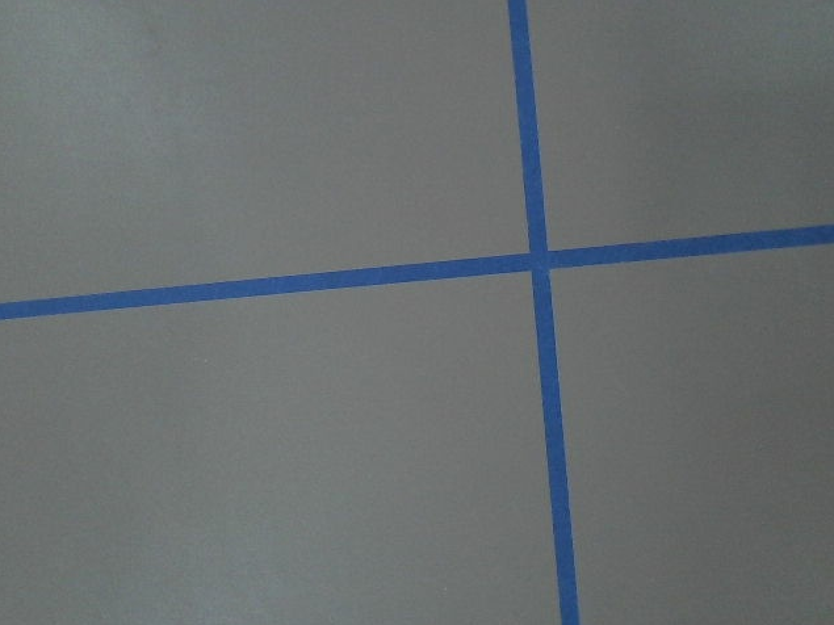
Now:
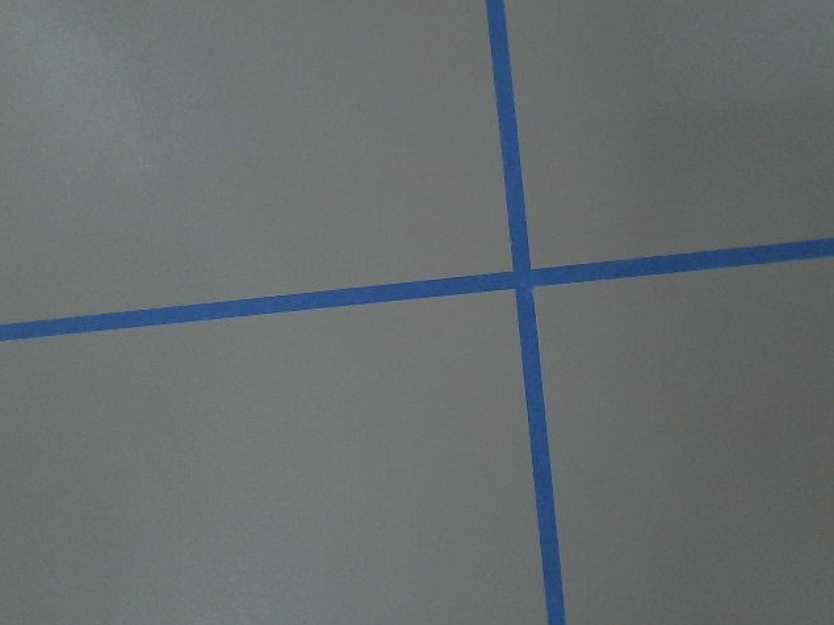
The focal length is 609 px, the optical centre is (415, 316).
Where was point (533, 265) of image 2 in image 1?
[550, 247]
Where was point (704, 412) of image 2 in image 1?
[721, 398]
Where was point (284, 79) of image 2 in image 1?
[298, 54]
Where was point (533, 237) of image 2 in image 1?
[551, 218]
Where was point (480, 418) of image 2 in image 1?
[493, 401]
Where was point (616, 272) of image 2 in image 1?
[634, 255]
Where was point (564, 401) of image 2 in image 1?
[579, 385]
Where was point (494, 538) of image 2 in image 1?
[506, 524]
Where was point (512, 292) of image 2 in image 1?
[529, 274]
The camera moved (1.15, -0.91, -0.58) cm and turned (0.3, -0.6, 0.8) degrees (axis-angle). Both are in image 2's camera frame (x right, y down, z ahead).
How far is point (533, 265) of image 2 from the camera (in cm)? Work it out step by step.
Match in image 1: (550, 247)
Lens distortion: small
Corrected for the turn = (550, 247) rotated by (-0.3, 0.6, -0.8) degrees = (556, 248)
Shift in x = 556 - 533 = 23 px
Pixels from centre = 556 - 415 = 141 px
Depth = (focal length · move right - pixels from centre · move ahead) / shift = (609 · 1.15 - 141 · (-0.58)) / 23 = (700.35 - (-81.78)) / 23 = 782.13 / 23 = 34.0 cm
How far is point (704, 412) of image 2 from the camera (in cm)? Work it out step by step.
Match in image 1: (721, 398)
Lens distortion: small
Corrected for the turn = (721, 398) rotated by (-0.3, 0.6, -0.8) degrees = (730, 397)
Shift in x = 730 - 704 = 26 px
Pixels from centre = 730 - 415 = 315 px
Depth = (focal length · move right - pixels from centre · move ahead) / shift = (609 · 1.15 - 315 · (-0.58)) / 26 = (700.35 - (-182.7)) / 26 = 883.05 / 26 = 34.0 cm
